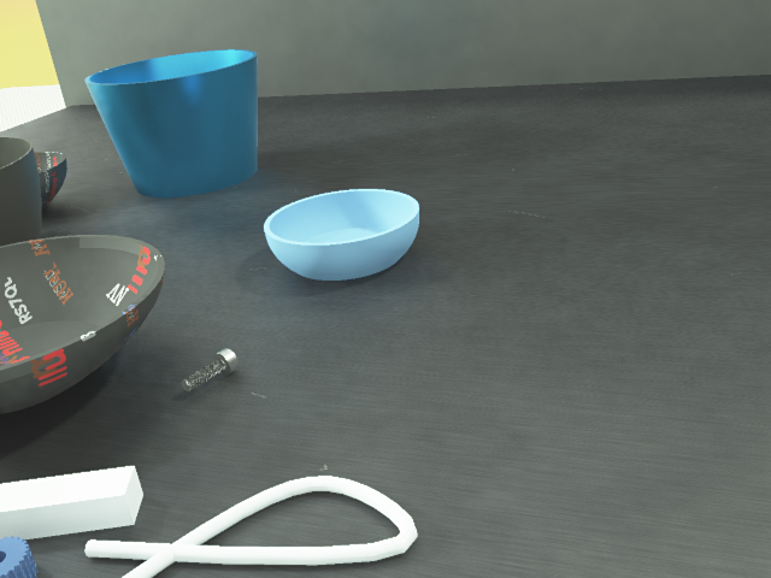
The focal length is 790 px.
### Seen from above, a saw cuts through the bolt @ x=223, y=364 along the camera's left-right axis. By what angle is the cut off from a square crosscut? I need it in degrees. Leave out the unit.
43

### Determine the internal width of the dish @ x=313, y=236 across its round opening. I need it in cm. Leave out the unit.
8.7

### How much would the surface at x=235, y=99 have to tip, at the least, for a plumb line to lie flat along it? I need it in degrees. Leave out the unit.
10

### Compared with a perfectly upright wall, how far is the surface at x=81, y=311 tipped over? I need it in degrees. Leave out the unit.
56

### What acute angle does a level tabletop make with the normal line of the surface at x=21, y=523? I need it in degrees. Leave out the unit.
0

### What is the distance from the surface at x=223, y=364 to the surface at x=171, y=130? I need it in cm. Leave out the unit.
29.7

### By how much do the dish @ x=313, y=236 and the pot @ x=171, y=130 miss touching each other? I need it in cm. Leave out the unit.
14.9

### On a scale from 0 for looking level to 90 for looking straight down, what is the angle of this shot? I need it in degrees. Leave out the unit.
25

